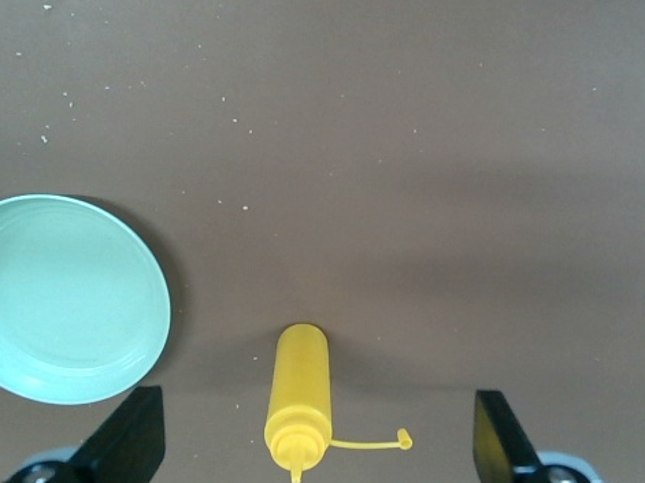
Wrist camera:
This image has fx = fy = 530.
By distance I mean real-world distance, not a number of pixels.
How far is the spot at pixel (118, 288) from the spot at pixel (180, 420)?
15.0 cm
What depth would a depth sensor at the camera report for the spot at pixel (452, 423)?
53.9 cm
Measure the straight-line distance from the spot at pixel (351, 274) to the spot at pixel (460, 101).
18.3 cm
